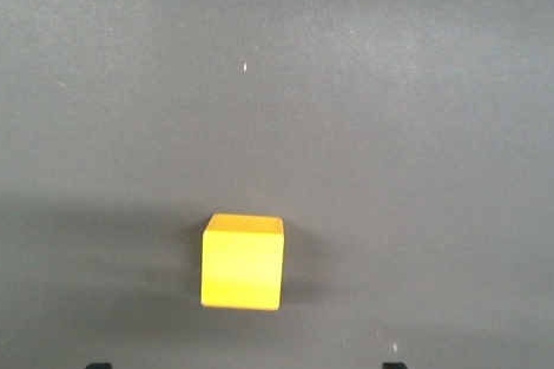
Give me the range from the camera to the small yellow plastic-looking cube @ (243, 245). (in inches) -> 11.0
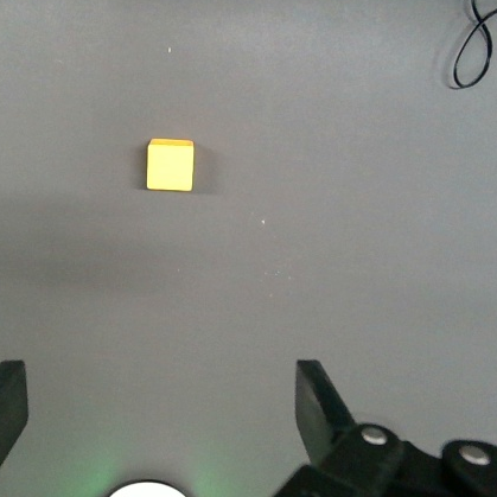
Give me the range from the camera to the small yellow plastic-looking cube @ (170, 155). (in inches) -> 19.8
